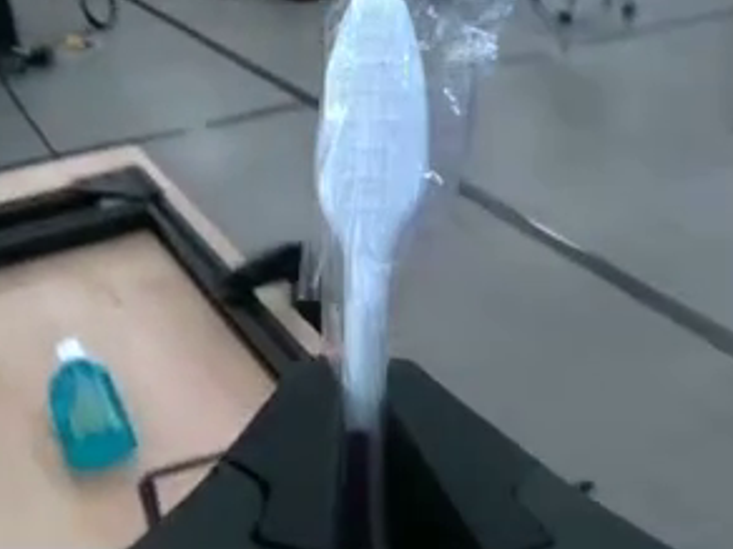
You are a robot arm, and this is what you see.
Question: Where along the depth axis is the surface at 151,487, counting from the camera?
A. 24.3 cm B. 39.7 cm
Answer: B

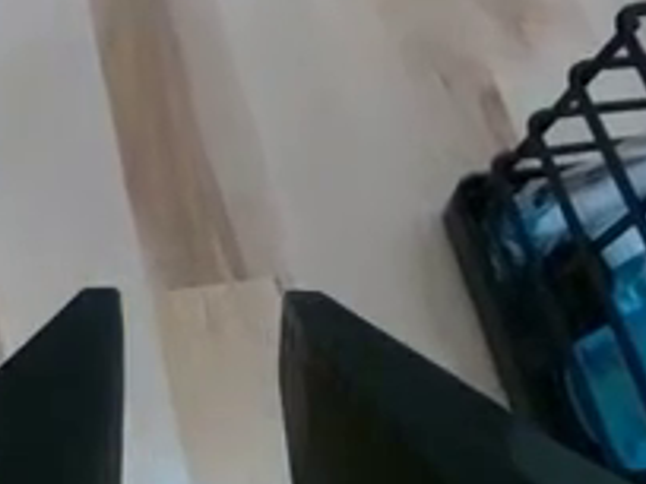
Question: Where along the depth axis is the surface at 555,7, counting from the camera?
A. 38.6 cm B. 14.6 cm C. 23.7 cm
Answer: A

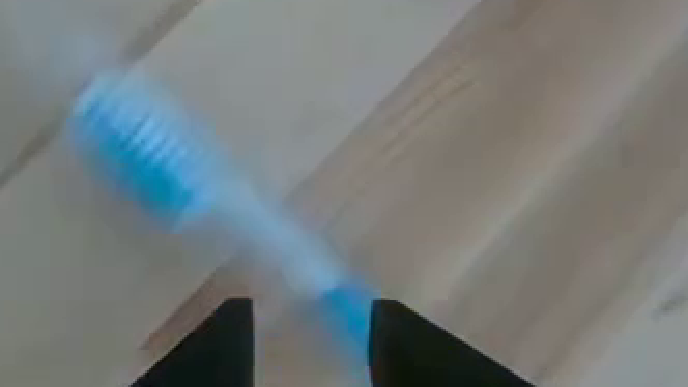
Question: Where along the depth axis is the surface at 44,309, counting from the camera?
A. 21.7 cm B. 13.6 cm
Answer: B

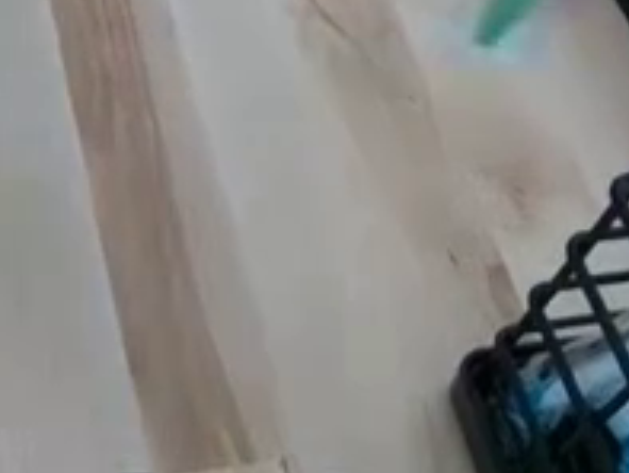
Question: Where along the depth axis is the surface at 528,186, counting from the camera?
A. 22.3 cm B. 38.5 cm C. 66.6 cm
Answer: B

